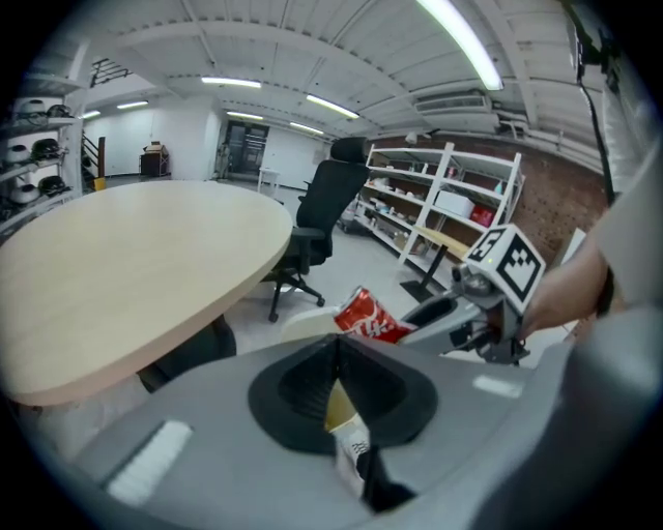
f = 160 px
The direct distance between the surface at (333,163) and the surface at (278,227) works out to 0.85 m.
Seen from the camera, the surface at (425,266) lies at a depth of 2.02 m.
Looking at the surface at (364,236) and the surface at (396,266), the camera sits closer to the surface at (396,266).
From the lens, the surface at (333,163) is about 0.94 m away.
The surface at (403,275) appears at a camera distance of 1.96 m.
